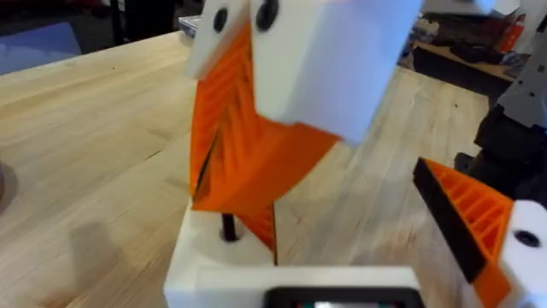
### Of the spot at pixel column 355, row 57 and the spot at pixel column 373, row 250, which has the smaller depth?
the spot at pixel column 355, row 57

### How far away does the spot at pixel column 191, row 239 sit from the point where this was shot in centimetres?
12.1 cm

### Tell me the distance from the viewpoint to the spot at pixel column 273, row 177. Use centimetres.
11.4 cm

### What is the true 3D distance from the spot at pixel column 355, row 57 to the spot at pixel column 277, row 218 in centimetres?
29.8 cm

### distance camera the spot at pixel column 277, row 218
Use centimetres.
36.9 cm

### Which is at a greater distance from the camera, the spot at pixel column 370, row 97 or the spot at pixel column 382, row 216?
the spot at pixel column 382, row 216

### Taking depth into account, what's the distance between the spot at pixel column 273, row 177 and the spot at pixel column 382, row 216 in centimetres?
33.2 cm

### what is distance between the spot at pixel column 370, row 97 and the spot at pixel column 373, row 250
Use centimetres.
30.0 cm

